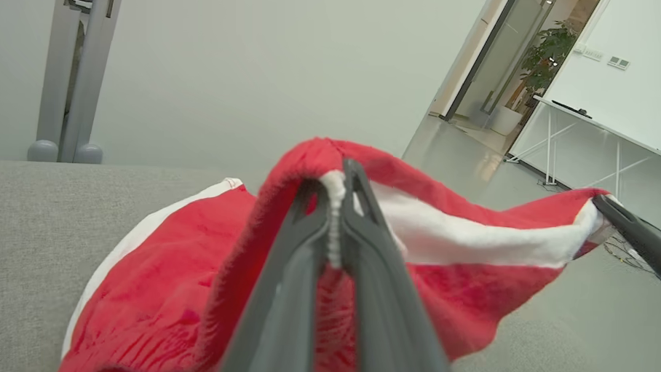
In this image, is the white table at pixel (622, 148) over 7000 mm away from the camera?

No.

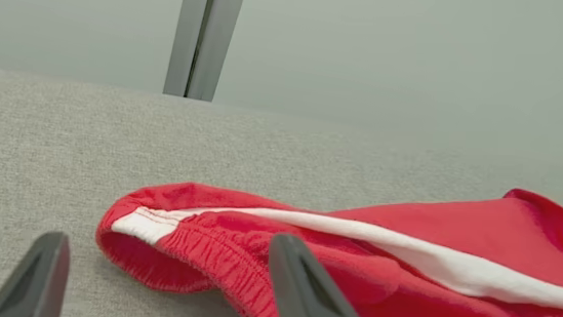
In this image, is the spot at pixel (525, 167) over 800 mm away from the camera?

No.

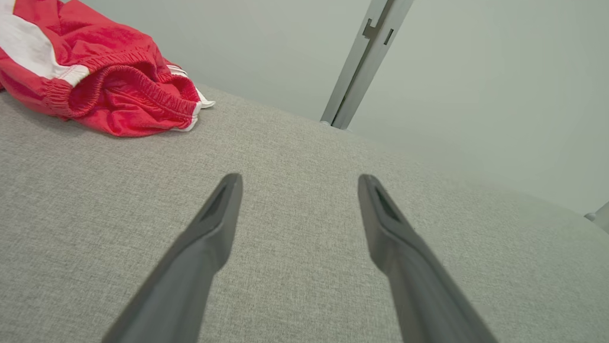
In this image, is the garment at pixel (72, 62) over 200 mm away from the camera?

Yes.

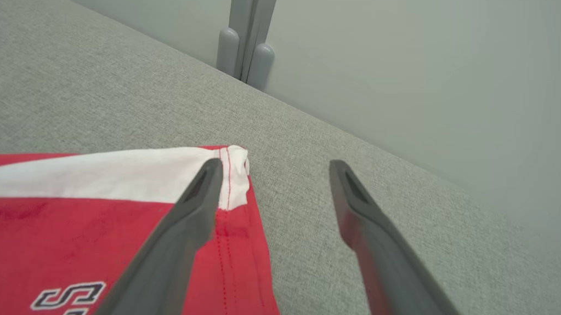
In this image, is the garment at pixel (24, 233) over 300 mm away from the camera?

No.

